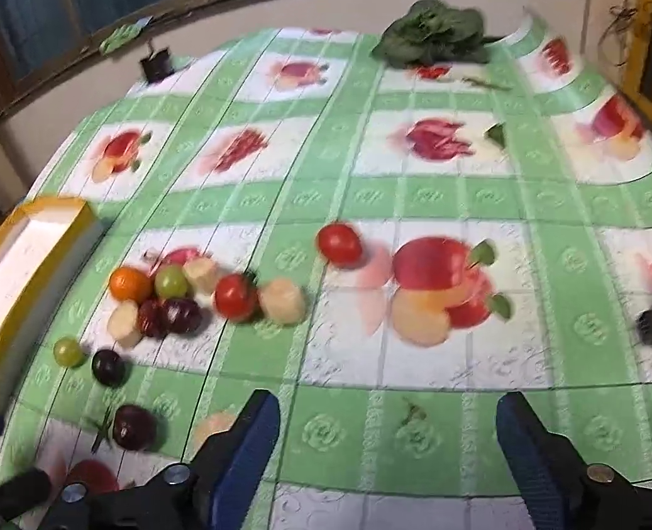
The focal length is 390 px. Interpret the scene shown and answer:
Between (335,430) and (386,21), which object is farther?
(386,21)

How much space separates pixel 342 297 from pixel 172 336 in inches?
4.83

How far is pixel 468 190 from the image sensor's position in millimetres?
295

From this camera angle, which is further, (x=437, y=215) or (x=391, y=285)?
(x=437, y=215)

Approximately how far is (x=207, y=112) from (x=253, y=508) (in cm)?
47.7

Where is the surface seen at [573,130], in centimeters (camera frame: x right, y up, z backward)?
(25.6, 15.1, -33.3)

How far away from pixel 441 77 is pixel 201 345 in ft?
1.493

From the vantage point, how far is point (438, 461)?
16.5cm

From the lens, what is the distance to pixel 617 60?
1.014 meters

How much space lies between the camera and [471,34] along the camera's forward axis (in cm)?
46.1

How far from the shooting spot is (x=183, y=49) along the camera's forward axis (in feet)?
4.155

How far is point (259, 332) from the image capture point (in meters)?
0.242

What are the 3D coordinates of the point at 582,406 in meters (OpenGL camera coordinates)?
(0.134, -0.074, -0.162)

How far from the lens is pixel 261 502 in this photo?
6.64 inches

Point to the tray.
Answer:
(9, 296)

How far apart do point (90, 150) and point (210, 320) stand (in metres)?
0.387

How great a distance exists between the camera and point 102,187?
426 mm
